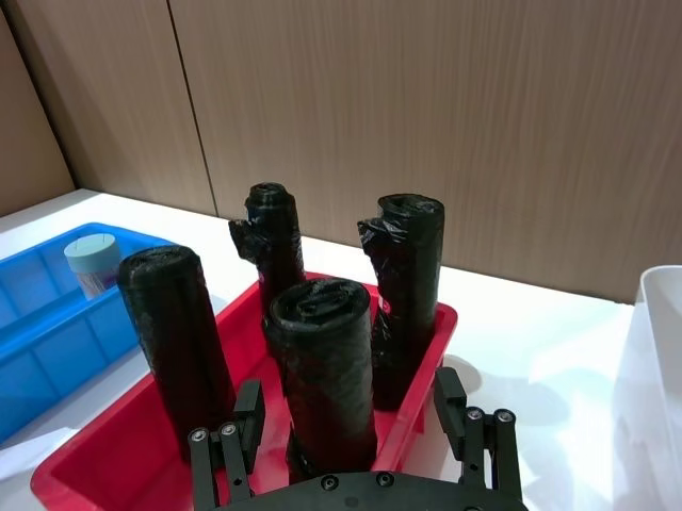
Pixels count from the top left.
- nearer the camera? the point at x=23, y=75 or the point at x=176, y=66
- It looks like the point at x=176, y=66 is nearer.
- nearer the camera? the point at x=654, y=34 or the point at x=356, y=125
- It looks like the point at x=654, y=34 is nearer.
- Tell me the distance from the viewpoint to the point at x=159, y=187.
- I'd estimate 73.4 cm.
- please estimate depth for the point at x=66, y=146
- Close to 82.1 cm.
